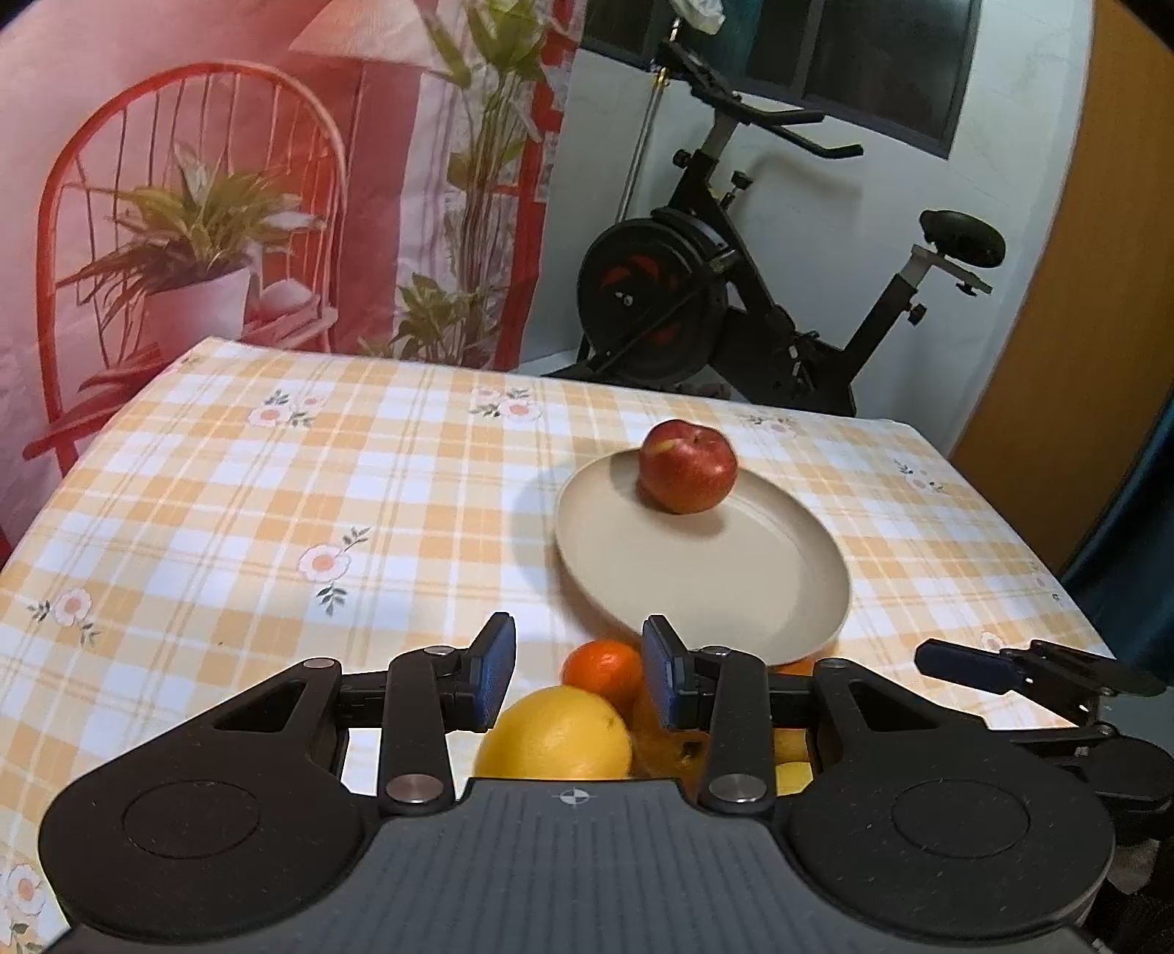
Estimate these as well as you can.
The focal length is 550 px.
> If this were one lens of a stereo pair, which would show the smaller disparity between left and right images: the dark red apple or the yellow lemon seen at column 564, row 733?
The dark red apple
> If the dark red apple and the small orange seen at column 605, row 667 swapped places, would the dark red apple look bigger to the camera afterward?
Yes
